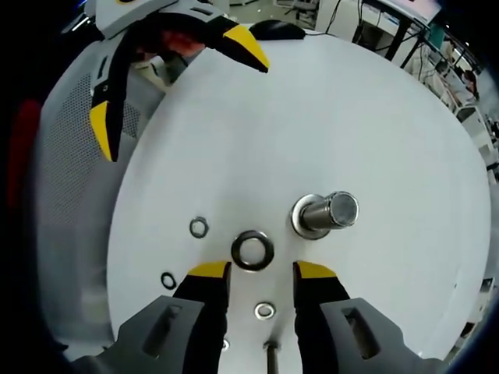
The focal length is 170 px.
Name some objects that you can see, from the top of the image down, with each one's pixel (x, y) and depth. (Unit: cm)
1. small silver washer: [306, 200]; 12.4 cm
2. metal bolt: [313, 216]; 9.8 cm
3. dark metal ring: [268, 245]; 13.0 cm
4. small silver washer: [271, 308]; 11.6 cm

